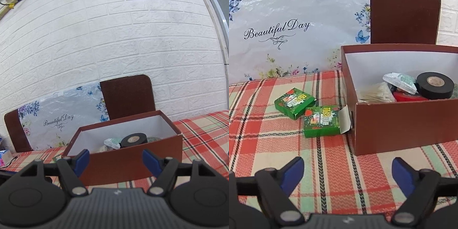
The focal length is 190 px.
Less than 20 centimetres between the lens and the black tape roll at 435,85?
no
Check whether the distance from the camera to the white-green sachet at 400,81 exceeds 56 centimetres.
no
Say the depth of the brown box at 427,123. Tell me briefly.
Looks like 25.7 centimetres.
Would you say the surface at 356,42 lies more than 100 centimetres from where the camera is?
no
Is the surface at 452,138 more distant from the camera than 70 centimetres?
no
